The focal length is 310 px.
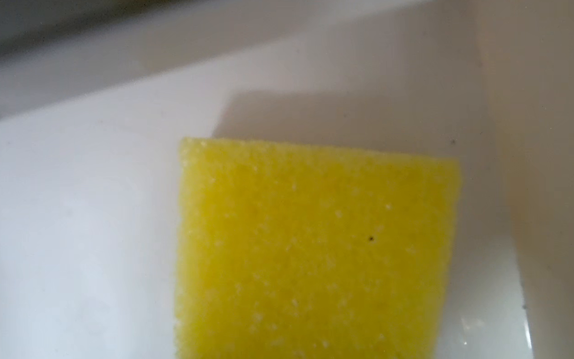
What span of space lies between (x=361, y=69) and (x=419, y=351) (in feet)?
0.252

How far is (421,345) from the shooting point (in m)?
0.076

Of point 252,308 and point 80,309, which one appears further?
point 80,309

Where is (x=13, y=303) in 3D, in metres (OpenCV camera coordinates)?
(-0.095, 0.040, 0.104)

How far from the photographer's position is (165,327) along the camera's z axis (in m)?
0.100

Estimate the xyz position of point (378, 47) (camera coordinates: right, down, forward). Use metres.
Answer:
(0.028, -0.037, 0.096)

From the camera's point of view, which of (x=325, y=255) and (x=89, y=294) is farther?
(x=89, y=294)

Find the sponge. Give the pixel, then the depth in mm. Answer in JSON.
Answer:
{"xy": [316, 265], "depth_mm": 77}

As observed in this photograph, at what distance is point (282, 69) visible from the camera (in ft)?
0.322

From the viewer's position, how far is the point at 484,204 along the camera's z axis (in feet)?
0.306

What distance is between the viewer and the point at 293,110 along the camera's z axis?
0.319 ft

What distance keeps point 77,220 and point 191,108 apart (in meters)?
0.052

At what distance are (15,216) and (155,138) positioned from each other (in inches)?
2.16

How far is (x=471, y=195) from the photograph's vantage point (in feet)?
0.306

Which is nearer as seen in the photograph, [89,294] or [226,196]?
[226,196]

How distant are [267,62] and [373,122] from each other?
3.7cm

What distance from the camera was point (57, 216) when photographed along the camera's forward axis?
0.103 metres

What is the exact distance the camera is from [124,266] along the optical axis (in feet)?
0.333
